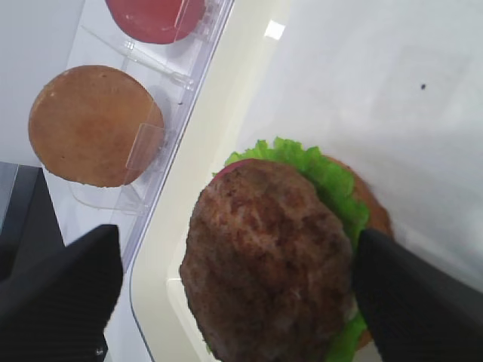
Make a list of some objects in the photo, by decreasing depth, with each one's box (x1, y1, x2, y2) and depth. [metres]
1. clear plastic holder: [67, 0, 233, 268], 0.313 m
2. red tomato slice: [106, 0, 205, 44], 0.266 m
3. cream cutting board: [131, 0, 483, 362], 0.158 m
4. green lettuce leaf: [226, 138, 369, 362], 0.148 m

